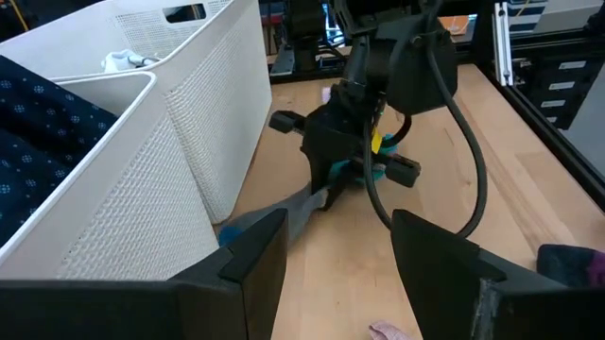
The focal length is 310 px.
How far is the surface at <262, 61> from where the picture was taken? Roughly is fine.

It's about 59 centimeters away.

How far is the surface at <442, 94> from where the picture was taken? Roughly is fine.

It's about 25 centimeters away.

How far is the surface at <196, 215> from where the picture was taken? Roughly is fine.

It's about 32 centimeters away.

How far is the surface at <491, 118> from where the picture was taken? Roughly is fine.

It's about 55 centimeters away.

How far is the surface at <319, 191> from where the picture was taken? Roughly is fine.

It's about 38 centimeters away.

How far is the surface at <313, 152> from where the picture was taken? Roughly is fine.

It's about 33 centimeters away.

